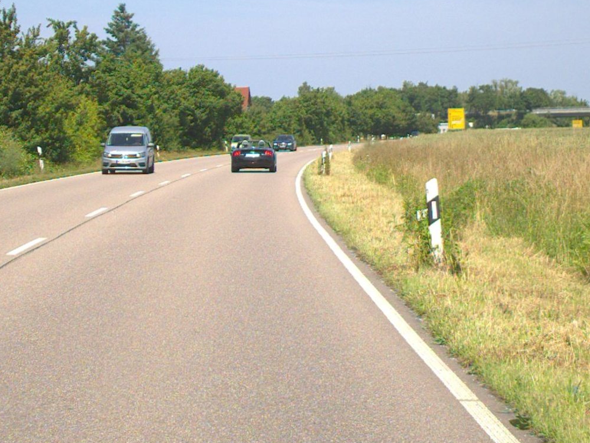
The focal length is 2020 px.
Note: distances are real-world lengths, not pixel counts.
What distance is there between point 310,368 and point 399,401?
1596 millimetres

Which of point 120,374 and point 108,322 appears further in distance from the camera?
point 108,322

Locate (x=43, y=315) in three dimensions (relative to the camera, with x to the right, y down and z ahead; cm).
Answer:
(-203, 76, 1630)

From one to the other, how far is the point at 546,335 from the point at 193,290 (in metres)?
5.55

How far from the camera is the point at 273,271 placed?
2149cm

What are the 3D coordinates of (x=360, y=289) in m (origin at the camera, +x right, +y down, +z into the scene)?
(0.62, 0.64, 19.24)

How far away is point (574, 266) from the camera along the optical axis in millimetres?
21976

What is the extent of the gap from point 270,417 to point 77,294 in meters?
7.80

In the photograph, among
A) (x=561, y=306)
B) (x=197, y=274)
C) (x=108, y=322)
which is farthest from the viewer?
(x=197, y=274)

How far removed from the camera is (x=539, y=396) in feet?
36.3

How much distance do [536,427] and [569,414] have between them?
0.20 m

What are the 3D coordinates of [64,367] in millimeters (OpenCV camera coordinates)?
(-1474, 925, 12913)

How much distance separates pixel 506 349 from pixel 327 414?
2.70m

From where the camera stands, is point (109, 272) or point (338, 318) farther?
point (109, 272)

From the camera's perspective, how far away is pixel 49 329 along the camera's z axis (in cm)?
1516

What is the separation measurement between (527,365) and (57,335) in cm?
396

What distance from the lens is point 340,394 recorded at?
11713 mm

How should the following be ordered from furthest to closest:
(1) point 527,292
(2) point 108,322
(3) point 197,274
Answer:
1. (3) point 197,274
2. (1) point 527,292
3. (2) point 108,322

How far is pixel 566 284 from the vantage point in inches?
771

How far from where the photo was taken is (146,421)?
1055cm

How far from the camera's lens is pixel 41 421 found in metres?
10.5

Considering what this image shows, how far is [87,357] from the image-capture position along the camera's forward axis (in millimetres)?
13417

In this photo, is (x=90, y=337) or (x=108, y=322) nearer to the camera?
(x=90, y=337)
